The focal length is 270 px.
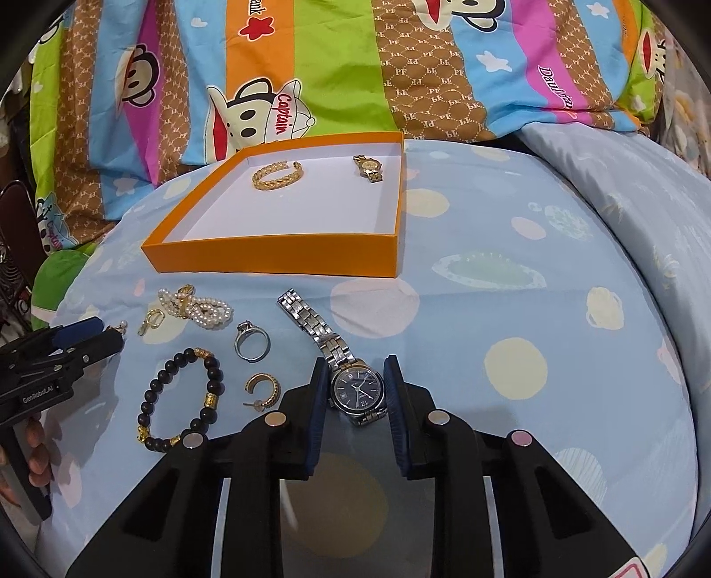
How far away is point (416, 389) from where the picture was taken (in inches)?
3.57

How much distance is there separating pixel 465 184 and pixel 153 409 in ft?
1.002

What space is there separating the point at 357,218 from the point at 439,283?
0.288 ft

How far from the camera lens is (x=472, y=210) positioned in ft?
0.662

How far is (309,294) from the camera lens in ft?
0.527

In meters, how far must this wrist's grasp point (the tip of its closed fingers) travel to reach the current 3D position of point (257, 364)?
0.054

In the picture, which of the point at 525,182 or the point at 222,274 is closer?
the point at 222,274

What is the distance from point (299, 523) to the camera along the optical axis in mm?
84

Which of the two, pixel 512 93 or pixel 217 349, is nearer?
pixel 217 349

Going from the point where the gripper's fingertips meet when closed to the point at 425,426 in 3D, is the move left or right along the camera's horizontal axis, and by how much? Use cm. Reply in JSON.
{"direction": "right", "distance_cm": 1.9}

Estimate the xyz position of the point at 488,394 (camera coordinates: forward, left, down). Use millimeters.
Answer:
(111, -60, 44)

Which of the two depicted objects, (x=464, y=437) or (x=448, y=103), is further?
(x=448, y=103)

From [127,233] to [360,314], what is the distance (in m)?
0.363

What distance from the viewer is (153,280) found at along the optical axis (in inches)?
7.78

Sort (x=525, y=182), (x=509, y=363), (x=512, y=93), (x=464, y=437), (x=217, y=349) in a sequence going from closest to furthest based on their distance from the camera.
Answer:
(x=464, y=437), (x=509, y=363), (x=217, y=349), (x=525, y=182), (x=512, y=93)

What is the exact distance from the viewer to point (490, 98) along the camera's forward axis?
298 mm

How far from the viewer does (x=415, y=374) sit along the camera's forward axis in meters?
0.124

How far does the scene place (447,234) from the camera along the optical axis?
185mm

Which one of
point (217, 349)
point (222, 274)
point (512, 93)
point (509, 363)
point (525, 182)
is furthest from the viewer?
point (512, 93)

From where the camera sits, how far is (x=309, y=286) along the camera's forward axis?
0.539 ft

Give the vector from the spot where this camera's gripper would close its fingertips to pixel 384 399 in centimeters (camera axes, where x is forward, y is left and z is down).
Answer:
(-1.6, -1.1, 0.7)

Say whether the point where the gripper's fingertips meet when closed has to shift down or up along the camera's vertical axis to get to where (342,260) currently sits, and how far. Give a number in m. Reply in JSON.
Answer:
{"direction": "up", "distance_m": 0.059}

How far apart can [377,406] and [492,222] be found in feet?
0.534

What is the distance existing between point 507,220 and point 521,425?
0.517 ft

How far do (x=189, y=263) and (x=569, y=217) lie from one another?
32.6cm

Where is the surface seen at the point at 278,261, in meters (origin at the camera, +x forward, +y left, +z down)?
(0.166, 0.049, -0.024)

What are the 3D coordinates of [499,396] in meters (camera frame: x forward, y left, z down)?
(0.109, -0.066, 0.045)
